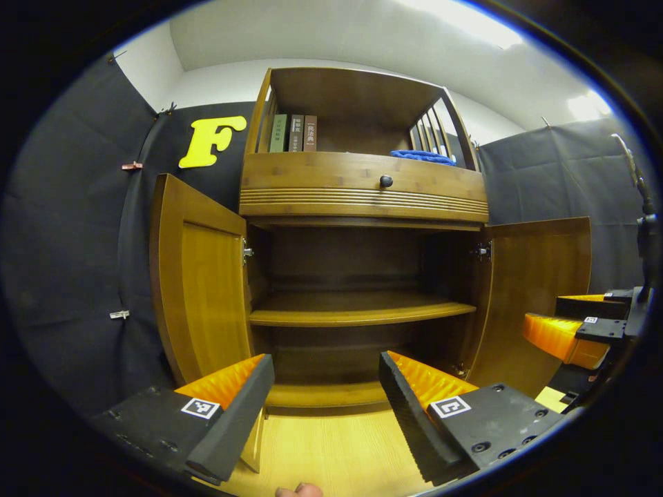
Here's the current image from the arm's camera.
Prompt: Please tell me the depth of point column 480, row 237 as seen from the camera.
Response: 45.3cm

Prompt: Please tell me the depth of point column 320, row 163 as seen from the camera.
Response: 41.1cm

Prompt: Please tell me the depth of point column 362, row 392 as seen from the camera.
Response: 49.5cm

